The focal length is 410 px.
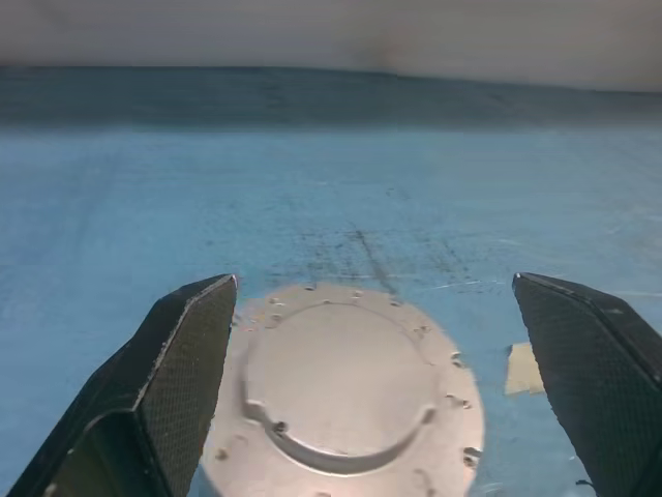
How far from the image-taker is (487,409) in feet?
0.552

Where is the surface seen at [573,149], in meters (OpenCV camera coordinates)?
(0.248, -0.107, 0.423)

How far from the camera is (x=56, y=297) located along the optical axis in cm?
20.1

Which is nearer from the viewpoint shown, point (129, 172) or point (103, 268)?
point (103, 268)

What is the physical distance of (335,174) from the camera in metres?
0.328

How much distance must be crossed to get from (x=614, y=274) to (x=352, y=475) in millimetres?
228

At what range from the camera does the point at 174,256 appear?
0.765 feet

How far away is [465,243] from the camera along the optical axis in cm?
27.1

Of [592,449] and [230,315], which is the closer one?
[592,449]

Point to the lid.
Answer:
(348, 388)

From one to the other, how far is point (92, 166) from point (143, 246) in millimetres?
114

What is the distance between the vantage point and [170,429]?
66 millimetres

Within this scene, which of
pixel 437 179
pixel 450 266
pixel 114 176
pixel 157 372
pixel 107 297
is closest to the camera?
pixel 157 372

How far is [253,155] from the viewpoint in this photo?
0.339m

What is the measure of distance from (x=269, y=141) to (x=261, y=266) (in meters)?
0.168

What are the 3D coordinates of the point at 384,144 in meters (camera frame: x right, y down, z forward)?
(0.046, -0.101, 0.382)

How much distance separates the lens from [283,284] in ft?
0.735

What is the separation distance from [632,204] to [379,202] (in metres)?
0.219
